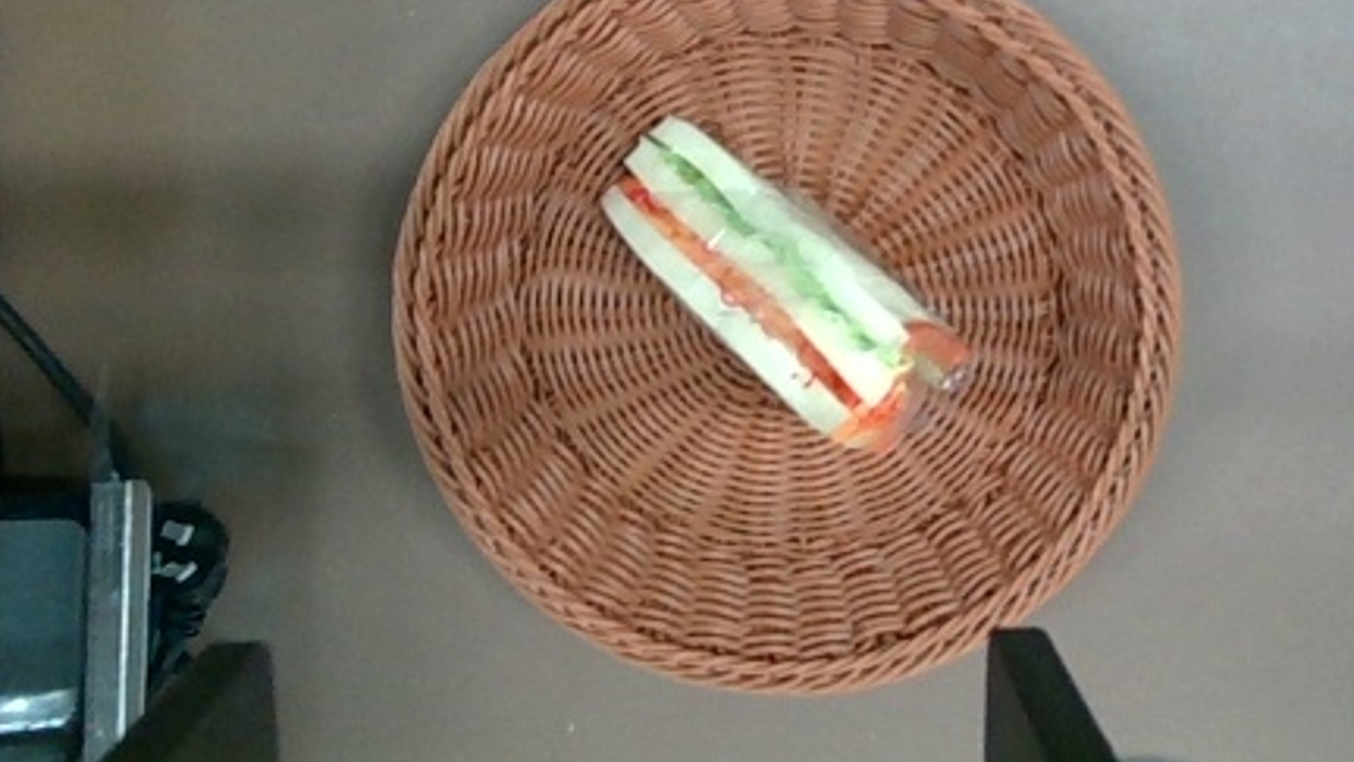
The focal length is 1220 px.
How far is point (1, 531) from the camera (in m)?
0.467
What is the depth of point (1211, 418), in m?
0.520
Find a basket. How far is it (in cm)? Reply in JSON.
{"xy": [625, 471], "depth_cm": 50.9}
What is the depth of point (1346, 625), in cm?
53.5
